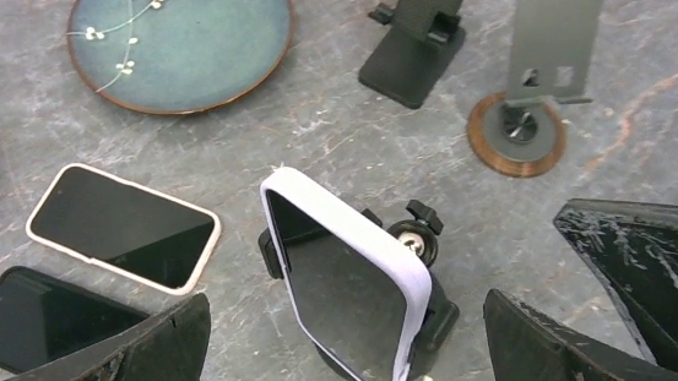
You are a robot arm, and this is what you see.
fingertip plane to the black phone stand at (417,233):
7.0 centimeters
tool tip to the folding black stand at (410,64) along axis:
35.9 centimeters
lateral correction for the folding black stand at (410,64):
Right
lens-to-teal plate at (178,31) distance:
47.3 centimeters
